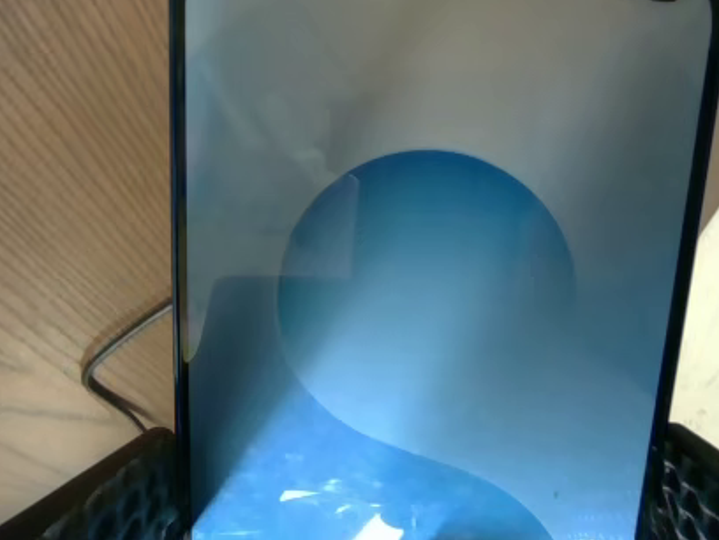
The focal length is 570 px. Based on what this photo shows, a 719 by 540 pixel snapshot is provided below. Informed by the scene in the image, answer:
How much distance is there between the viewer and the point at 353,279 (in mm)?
83

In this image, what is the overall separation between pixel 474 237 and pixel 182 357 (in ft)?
0.155

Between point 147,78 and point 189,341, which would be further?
point 147,78

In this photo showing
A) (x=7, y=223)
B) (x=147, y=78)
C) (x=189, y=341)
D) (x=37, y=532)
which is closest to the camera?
(x=37, y=532)

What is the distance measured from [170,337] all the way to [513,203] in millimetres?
303

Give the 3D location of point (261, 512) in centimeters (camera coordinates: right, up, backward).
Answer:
(-1.5, -3.8, -9.2)

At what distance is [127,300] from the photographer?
0.303 meters

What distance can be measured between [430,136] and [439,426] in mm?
43

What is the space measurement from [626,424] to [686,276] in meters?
0.024

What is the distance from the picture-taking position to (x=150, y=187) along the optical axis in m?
0.246

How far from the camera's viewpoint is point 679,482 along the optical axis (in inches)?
2.95

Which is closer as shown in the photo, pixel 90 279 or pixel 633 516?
pixel 633 516

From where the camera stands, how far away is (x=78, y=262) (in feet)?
0.875

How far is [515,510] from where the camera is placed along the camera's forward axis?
0.088 metres

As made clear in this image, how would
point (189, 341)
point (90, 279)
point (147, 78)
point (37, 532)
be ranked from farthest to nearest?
1. point (90, 279)
2. point (147, 78)
3. point (189, 341)
4. point (37, 532)

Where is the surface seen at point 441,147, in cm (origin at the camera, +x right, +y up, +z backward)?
(1.1, 1.7, -7.7)

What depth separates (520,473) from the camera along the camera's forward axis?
0.284 feet

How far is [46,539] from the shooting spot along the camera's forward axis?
0.066m

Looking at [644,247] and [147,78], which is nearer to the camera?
[644,247]

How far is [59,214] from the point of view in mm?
240

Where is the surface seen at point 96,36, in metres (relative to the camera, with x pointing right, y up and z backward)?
(-0.083, 0.074, -0.185)
